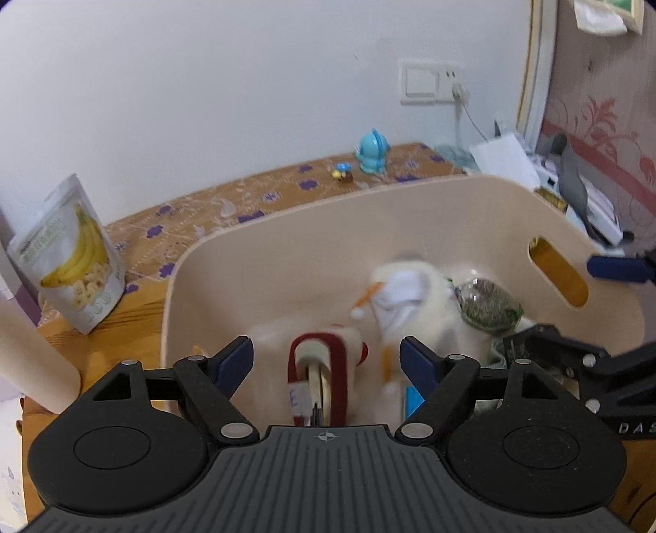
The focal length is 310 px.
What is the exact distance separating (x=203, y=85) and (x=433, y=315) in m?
0.431

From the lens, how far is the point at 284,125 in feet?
1.521

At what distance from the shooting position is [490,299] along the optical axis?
0.254m

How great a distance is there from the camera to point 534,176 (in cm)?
32.5

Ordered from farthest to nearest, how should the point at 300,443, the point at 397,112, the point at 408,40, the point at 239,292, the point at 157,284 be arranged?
the point at 397,112
the point at 408,40
the point at 157,284
the point at 239,292
the point at 300,443

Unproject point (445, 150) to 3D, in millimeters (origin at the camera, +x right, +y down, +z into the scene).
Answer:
(251, -248, 578)

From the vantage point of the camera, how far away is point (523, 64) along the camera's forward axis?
0.509 metres

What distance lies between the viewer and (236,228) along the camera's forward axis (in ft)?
0.661

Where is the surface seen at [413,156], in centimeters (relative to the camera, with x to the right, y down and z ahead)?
(16.2, -20.8, 52.6)

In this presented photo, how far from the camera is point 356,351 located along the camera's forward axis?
0.733ft

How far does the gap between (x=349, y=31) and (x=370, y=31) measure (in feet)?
0.128

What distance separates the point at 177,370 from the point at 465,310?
253 mm

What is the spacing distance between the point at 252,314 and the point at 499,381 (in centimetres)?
21.2

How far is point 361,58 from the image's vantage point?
0.423 m

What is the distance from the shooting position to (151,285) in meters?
0.331

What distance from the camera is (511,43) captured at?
18.15 inches

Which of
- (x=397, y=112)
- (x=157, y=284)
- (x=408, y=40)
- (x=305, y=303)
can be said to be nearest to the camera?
(x=305, y=303)

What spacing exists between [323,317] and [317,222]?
0.098 m

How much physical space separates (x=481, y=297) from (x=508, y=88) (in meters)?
0.624

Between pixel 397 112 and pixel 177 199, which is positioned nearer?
pixel 177 199

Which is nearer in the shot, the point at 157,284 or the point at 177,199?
the point at 157,284

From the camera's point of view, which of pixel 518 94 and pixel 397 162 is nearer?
pixel 397 162

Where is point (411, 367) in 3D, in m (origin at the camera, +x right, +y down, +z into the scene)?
(0.038, 0.044, 0.128)
